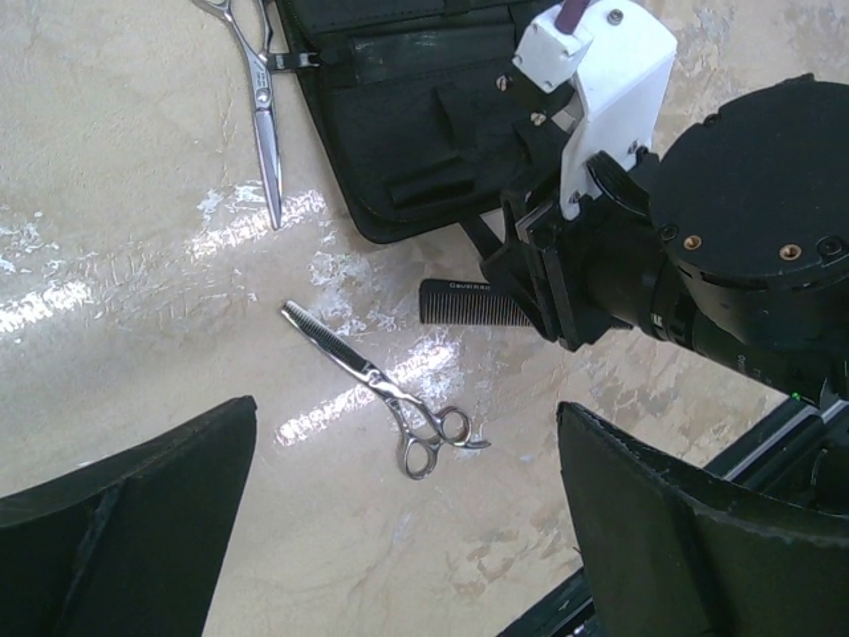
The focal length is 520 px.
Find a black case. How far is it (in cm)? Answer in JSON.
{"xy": [426, 142], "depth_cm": 31.3}
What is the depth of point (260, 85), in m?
0.284
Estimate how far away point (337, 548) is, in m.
0.321
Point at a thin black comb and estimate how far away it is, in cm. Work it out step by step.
Pixel: (446, 301)
Endpoints: (474, 324), (476, 283)
Size in the image = √((476 − 474)² + (324 − 283)²) = 41 px
Physical size ≈ 2.7 cm
Distance from the camera = focal length × physical size / size in the image = 520 × 2.7 / 41 = 34.2 cm
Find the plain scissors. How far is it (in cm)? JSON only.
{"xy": [255, 59], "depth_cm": 28.3}
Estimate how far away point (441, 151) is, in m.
0.317
